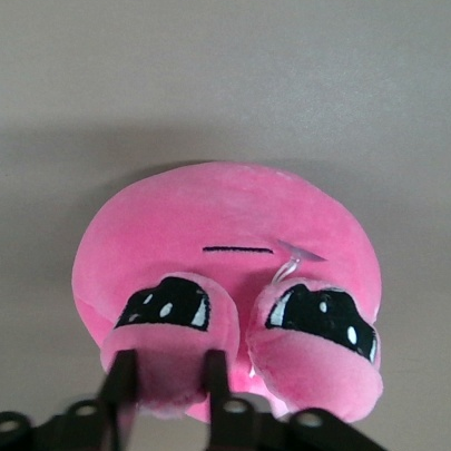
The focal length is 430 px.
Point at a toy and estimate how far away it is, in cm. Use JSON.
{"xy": [232, 258], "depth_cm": 20.7}
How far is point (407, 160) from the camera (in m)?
0.32
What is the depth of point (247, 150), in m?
0.32
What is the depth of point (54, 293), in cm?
35.3
